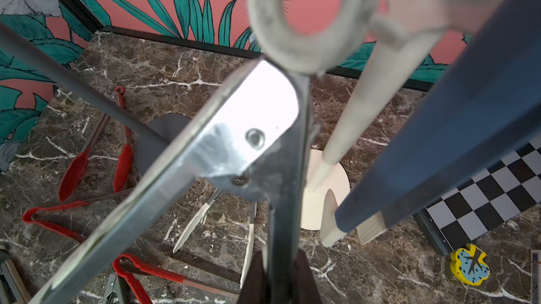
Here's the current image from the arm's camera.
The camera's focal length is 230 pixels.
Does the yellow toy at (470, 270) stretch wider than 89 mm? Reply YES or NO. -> NO
